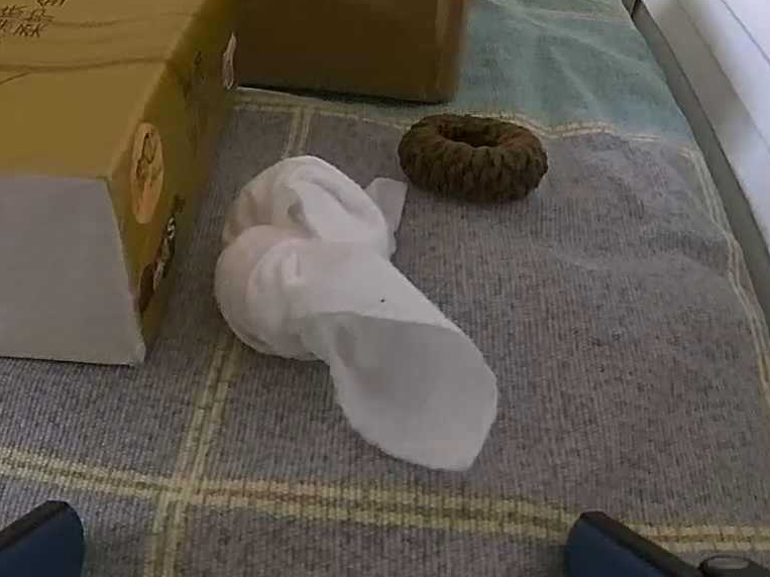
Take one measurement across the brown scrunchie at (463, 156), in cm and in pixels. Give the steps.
Physical size: about 4.4 cm
Edge pixels: (398, 148), (547, 167)
Size in the image = sqrt((547 - 398)^2 + (167 - 148)^2) = 150 px
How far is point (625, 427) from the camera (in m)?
0.17
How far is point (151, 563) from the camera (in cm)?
14.7
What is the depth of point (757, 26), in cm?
24.2
